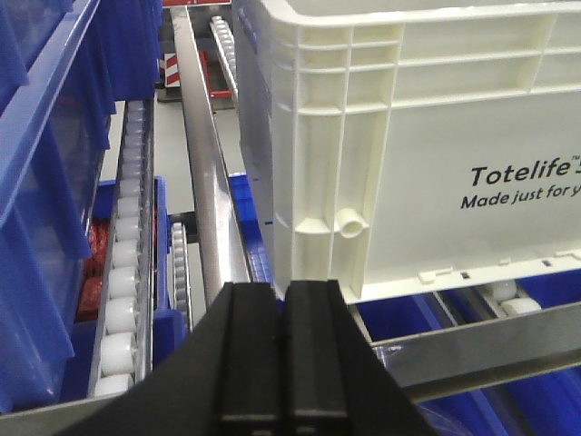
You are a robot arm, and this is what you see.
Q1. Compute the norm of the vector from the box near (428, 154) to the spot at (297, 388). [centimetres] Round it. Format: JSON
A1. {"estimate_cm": 24}

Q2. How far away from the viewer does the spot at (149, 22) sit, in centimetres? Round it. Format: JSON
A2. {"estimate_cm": 64}

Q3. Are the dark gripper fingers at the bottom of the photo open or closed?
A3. Closed, or nearly so

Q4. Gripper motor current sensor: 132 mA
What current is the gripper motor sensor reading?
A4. The gripper motor current sensor reads 132 mA.

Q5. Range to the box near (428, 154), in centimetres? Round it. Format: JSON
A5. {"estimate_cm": 29}

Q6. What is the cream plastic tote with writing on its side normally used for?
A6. Storing and carrying items

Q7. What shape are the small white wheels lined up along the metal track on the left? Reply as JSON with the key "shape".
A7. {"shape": "round"}

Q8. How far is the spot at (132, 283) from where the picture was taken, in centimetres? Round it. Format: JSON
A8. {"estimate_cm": 39}

